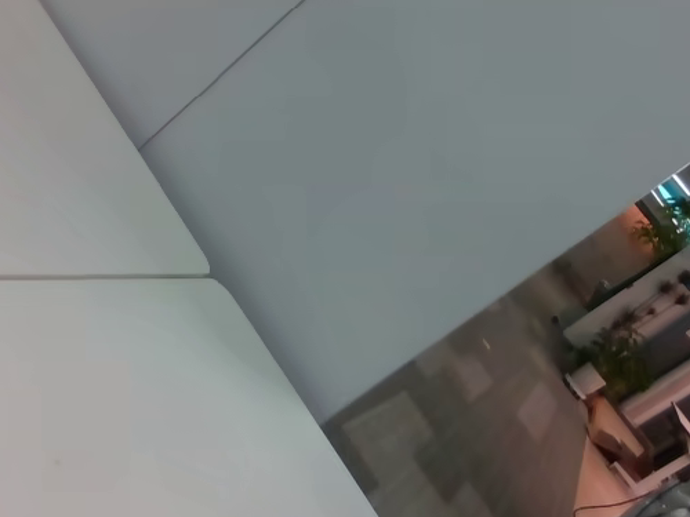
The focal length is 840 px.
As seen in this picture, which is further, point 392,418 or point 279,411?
point 392,418

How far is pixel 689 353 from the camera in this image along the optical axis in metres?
5.940

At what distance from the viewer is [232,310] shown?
889 millimetres

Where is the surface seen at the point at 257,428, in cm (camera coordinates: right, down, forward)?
(-8.0, 15.6, 76.7)

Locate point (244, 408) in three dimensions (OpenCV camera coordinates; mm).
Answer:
(-92, 139, 771)

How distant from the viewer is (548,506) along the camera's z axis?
3659 millimetres

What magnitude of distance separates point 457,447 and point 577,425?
2323 mm

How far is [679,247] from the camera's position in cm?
602.8

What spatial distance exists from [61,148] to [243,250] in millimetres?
226

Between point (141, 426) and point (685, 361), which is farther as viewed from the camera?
point (685, 361)

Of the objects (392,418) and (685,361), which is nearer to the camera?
(392,418)

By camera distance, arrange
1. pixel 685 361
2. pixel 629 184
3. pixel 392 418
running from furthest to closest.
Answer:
pixel 685 361 → pixel 392 418 → pixel 629 184

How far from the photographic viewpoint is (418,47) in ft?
2.800

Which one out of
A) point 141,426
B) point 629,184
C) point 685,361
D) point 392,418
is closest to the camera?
point 141,426

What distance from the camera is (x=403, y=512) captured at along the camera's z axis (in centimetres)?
246.1

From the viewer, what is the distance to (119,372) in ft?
2.117

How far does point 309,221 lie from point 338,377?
17.0 centimetres

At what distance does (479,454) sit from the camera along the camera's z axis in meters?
3.381

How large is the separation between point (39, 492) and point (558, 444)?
4.352 meters

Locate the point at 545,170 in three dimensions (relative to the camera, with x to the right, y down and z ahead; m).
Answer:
(0.191, -0.084, 0.818)

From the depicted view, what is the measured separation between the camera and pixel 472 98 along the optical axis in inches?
32.94

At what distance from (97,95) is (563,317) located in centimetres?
602.9

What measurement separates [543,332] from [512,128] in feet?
18.255
